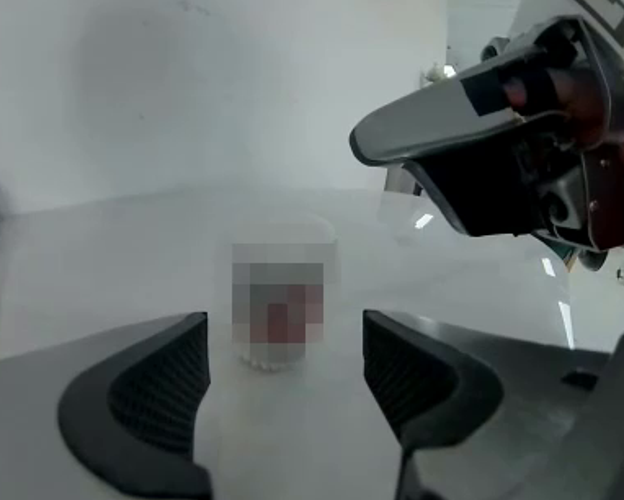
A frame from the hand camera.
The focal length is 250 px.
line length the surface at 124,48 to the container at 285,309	38.6 cm
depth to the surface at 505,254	32.0 cm
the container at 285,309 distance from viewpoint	11.7 cm
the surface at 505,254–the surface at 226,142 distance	49.2 cm
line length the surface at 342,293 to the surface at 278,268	11.9 cm
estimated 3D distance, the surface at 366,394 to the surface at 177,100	42.2 cm
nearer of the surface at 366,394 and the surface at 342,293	the surface at 366,394
